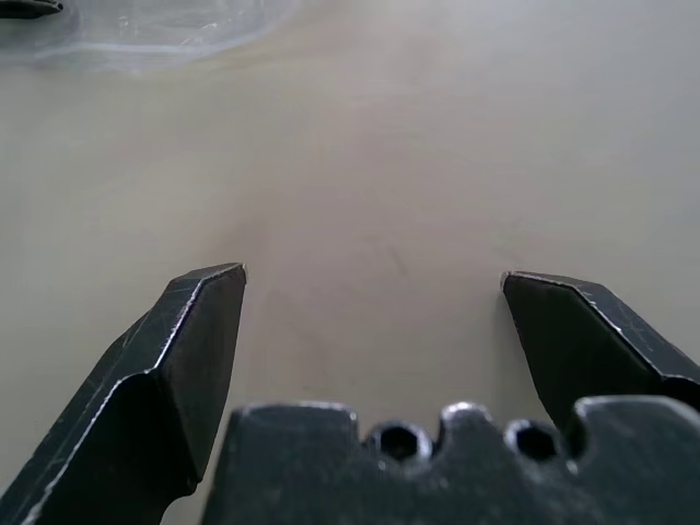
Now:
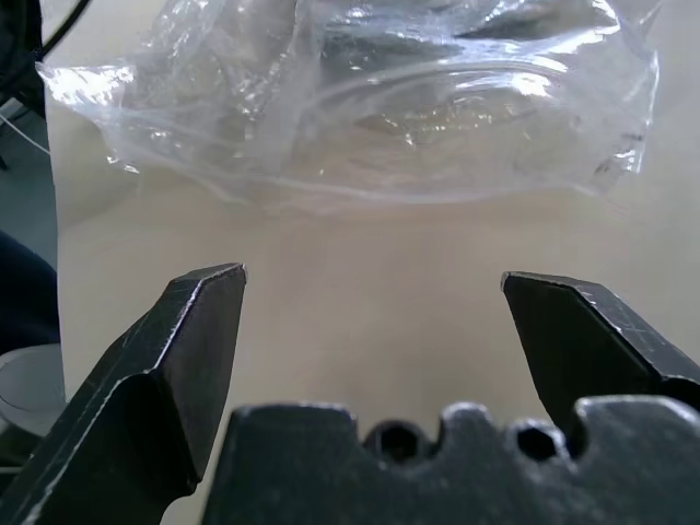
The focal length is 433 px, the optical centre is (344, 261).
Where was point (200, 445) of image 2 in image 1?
on the gripper
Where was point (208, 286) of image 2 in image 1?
on the gripper
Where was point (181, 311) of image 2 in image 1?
on the gripper
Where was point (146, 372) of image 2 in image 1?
on the gripper
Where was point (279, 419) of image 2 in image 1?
on the gripper
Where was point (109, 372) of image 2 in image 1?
on the gripper
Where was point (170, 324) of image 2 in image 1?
on the gripper
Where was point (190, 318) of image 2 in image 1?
on the gripper
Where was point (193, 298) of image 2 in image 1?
on the gripper
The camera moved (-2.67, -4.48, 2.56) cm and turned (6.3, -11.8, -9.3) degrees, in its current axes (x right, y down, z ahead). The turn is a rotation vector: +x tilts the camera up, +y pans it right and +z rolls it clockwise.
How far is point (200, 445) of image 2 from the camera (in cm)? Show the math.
In image 1: it moves with the camera, so can't triangulate
Depth ≈ 6.8 cm
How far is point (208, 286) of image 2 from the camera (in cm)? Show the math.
In image 1: it moves with the camera, so can't triangulate
Depth ≈ 7.8 cm
